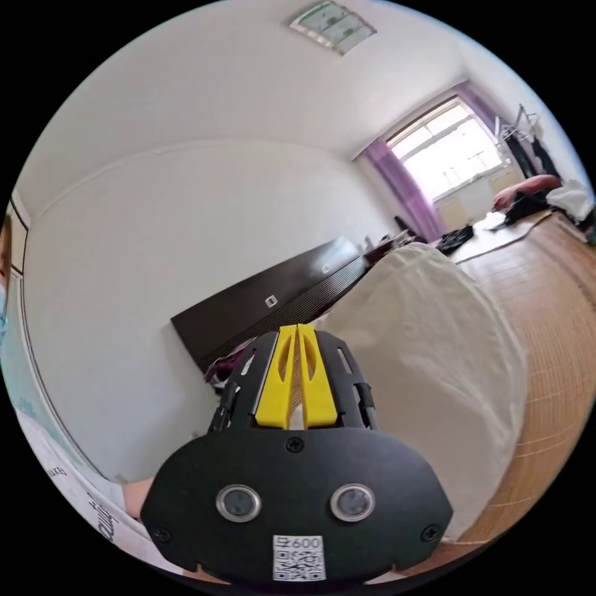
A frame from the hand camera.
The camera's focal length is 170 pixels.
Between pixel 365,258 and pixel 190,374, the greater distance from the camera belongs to pixel 365,258.
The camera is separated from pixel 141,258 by 1.30 m.
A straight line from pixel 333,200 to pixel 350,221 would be 0.49 m long.
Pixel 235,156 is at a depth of 1.98 m.
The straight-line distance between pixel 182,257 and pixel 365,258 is 2.61 m.
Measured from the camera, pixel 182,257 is 1.50 m away.
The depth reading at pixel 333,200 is 2.69 m.
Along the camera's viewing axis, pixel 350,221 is 2.77 m out.
